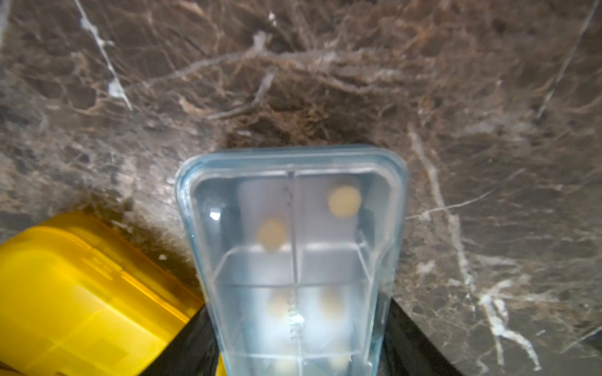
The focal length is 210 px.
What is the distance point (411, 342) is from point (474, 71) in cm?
8.1

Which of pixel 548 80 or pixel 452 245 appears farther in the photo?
pixel 452 245

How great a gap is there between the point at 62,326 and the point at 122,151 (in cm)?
6.7

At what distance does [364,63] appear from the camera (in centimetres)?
6.5

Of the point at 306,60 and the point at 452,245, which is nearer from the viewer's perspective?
the point at 306,60

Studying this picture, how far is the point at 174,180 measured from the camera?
0.080m

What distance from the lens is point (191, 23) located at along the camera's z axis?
0.061 metres

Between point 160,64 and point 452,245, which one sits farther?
point 452,245

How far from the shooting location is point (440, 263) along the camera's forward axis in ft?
0.316

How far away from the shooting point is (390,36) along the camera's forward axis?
6.3 cm

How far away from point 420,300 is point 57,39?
0.552 ft

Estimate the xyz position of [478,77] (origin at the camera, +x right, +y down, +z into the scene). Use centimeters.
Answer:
(5.7, -3.2, 6.7)

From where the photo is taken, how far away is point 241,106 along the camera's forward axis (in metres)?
0.070

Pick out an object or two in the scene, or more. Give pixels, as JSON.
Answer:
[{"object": "blue pillbox", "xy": [293, 234]}]

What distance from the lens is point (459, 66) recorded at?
0.066 metres

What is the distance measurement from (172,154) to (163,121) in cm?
1.1

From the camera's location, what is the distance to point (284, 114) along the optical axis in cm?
7.1

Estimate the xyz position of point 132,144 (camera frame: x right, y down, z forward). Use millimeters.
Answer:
(-59, -14, 74)
